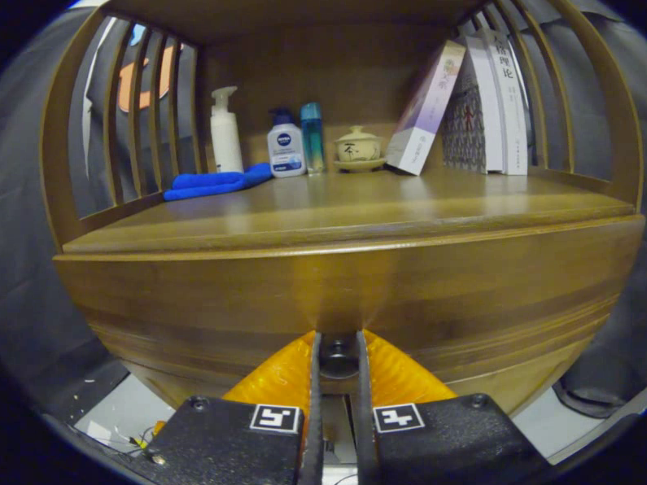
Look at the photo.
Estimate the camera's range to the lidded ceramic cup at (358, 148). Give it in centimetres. 35.9
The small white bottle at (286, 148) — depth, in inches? 16.0
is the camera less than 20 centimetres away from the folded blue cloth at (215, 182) no
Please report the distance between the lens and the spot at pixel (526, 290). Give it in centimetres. 12.1
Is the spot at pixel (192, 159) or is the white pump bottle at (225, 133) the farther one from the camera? spot at pixel (192, 159)
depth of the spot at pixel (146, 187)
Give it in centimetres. 29.6
